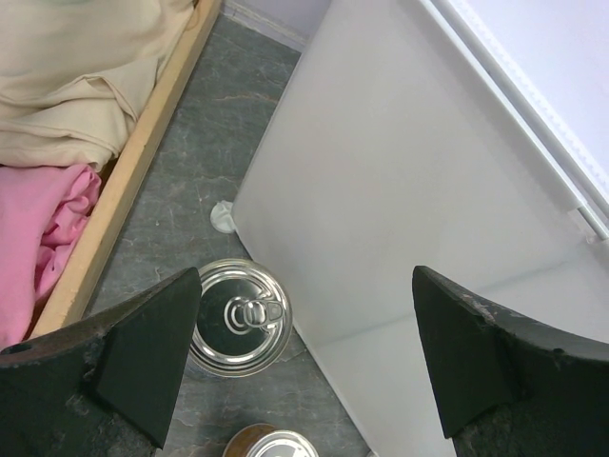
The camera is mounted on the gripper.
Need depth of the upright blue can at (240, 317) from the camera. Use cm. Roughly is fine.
27 centimeters
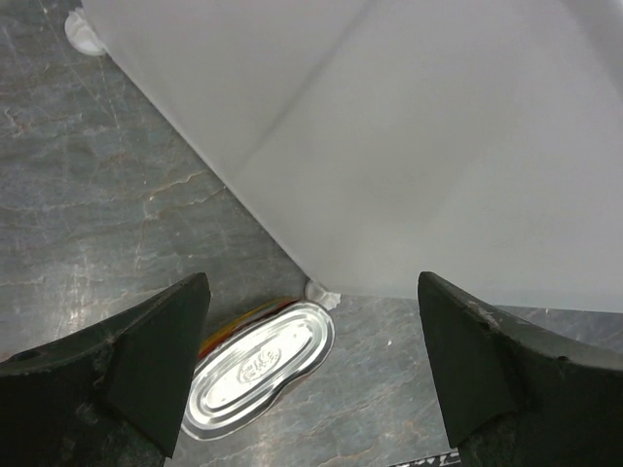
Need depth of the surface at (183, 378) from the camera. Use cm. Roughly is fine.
12 centimeters
